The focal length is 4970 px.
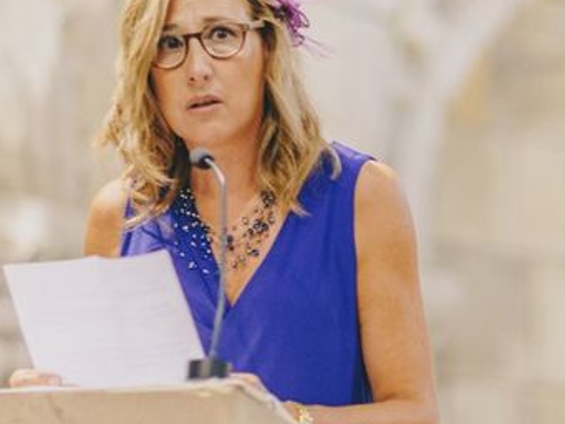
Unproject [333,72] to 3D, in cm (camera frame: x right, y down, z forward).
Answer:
(11, -31, 1084)

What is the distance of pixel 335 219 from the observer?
4.89 m

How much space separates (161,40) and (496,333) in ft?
24.5

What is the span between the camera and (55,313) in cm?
432

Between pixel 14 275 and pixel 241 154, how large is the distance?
0.66m

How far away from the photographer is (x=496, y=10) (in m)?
12.1

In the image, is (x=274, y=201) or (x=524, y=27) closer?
(x=274, y=201)

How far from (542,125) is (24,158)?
3316 millimetres

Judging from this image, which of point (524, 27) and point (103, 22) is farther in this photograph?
point (524, 27)

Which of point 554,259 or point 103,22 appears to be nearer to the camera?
point 103,22

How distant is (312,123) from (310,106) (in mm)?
26

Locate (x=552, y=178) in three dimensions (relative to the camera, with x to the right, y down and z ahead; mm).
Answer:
(685, -86, 12608)

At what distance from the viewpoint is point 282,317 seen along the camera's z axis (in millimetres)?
4774

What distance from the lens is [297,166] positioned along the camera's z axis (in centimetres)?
489

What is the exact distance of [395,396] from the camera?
4.78 metres

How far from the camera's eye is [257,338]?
4758 millimetres

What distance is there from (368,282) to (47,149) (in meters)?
4.73

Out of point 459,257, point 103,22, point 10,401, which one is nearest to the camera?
point 10,401

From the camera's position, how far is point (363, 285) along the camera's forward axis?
16.0 ft

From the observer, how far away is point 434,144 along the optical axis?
1163 cm

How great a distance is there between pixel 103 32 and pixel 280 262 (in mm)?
4874

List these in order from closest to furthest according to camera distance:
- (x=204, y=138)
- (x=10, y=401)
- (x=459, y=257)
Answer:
1. (x=10, y=401)
2. (x=204, y=138)
3. (x=459, y=257)

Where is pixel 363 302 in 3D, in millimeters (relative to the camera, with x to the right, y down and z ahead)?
(79, 88, 4866)
